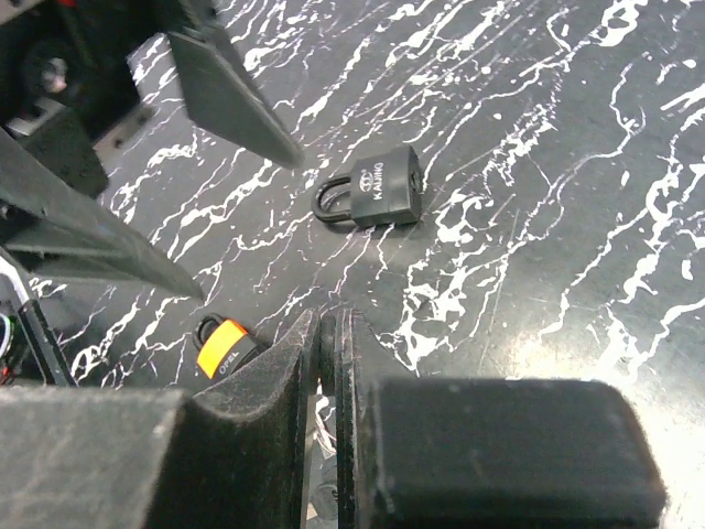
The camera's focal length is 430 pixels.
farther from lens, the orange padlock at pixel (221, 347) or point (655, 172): the orange padlock at pixel (221, 347)
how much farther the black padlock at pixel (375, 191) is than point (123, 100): 0.09 m
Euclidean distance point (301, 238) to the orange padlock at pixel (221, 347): 0.11 m
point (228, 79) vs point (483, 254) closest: point (228, 79)
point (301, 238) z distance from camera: 0.36 m
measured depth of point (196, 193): 0.43 m
